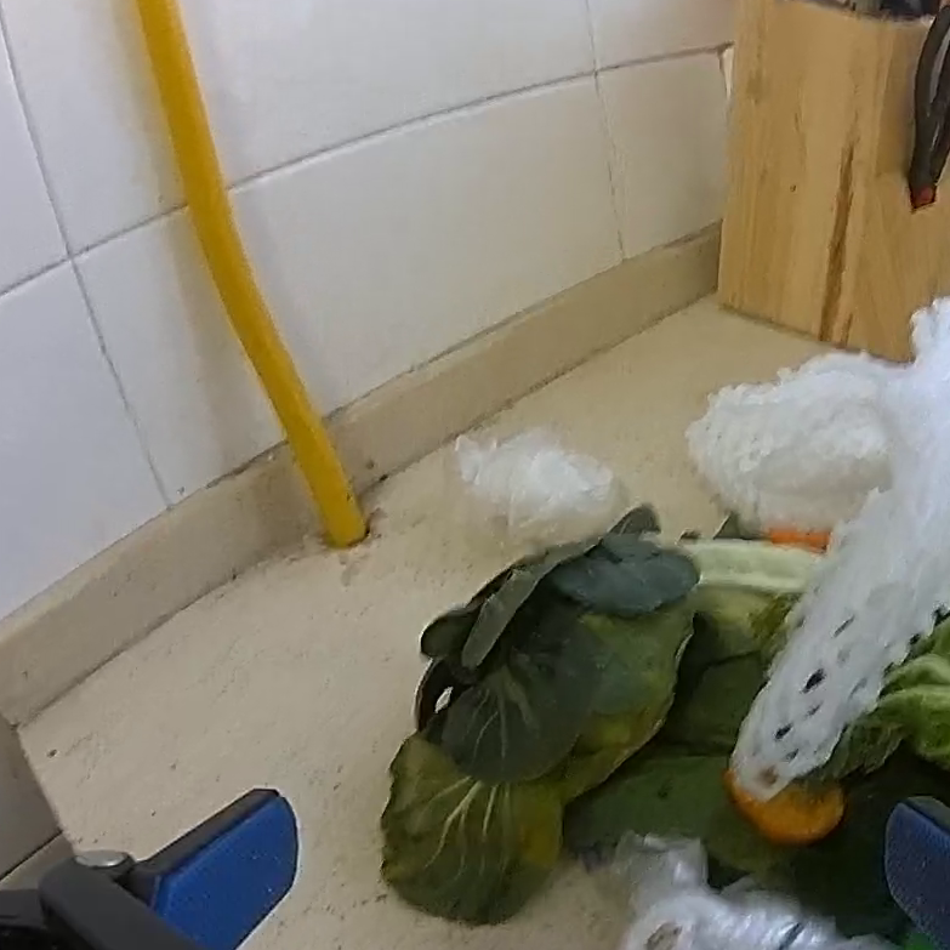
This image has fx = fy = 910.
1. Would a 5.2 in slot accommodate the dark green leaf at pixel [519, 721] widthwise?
Yes.
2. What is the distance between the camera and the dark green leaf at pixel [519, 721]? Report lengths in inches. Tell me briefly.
The range from the camera to the dark green leaf at pixel [519, 721] is 9.6 in.
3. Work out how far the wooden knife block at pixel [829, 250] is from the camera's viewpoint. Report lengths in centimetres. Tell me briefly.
The wooden knife block at pixel [829, 250] lies at roughly 47.3 cm from the camera.
